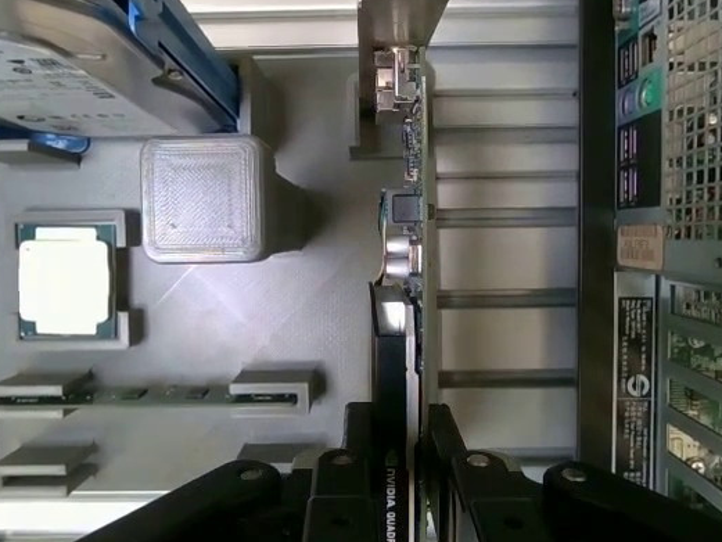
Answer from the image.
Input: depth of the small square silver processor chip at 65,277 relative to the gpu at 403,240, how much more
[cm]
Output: Something like 9.3 cm.
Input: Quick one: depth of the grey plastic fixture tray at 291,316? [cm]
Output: Around 26.3 cm.
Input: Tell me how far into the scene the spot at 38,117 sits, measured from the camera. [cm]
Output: 21.0 cm.
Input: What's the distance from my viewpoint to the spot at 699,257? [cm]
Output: Its depth is about 18.2 cm.
